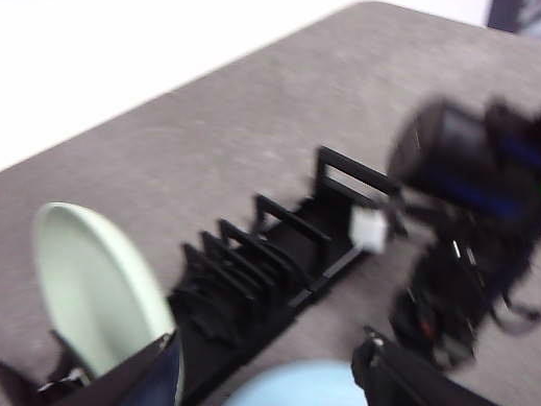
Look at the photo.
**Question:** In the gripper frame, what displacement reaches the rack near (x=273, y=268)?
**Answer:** 0.1 in right, then 4.1 in down, then 11.8 in forward

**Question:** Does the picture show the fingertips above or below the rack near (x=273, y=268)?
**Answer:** below

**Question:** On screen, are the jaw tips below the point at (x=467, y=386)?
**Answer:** no

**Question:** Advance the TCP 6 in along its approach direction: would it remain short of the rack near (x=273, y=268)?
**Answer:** yes

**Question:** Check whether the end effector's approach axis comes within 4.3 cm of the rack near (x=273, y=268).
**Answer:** no

